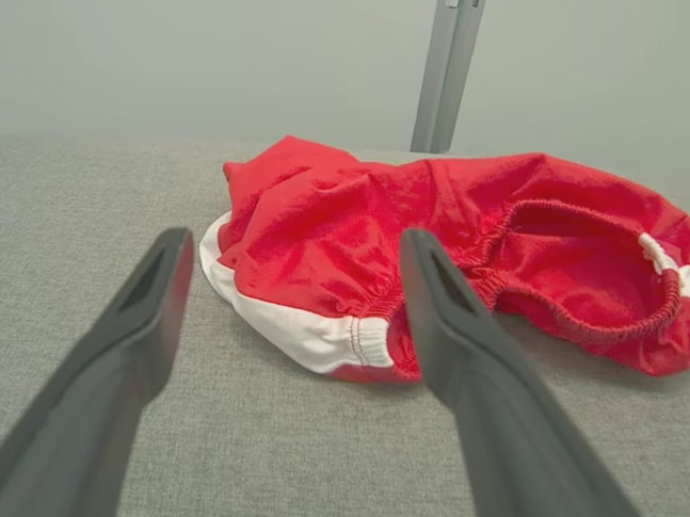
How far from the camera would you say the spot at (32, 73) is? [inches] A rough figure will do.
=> From the lens, the spot at (32, 73) is about 29 inches away.
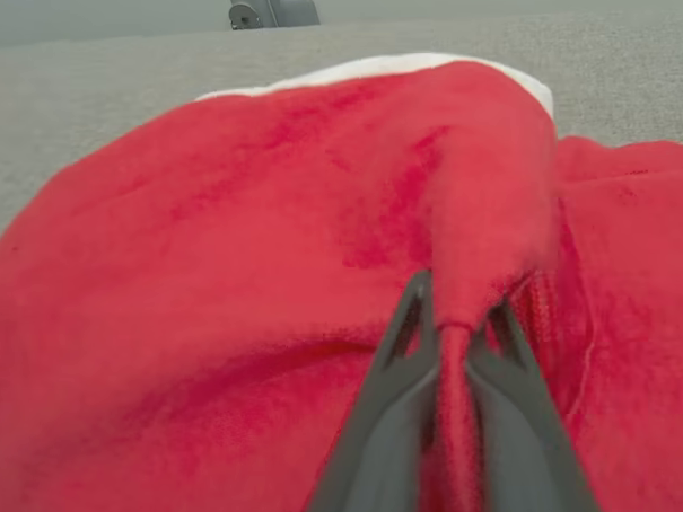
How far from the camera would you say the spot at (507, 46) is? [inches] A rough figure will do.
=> From the lens, the spot at (507, 46) is about 12 inches away.
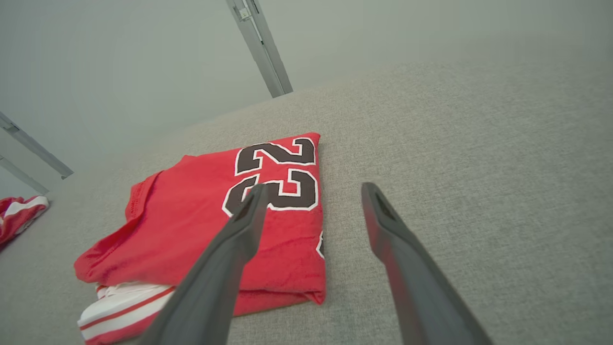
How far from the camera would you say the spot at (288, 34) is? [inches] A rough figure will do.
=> From the lens, the spot at (288, 34) is about 25 inches away.
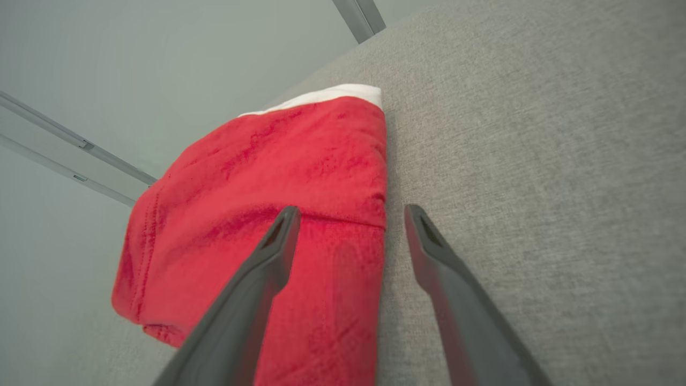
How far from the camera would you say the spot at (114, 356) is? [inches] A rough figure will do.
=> From the lens, the spot at (114, 356) is about 10 inches away.
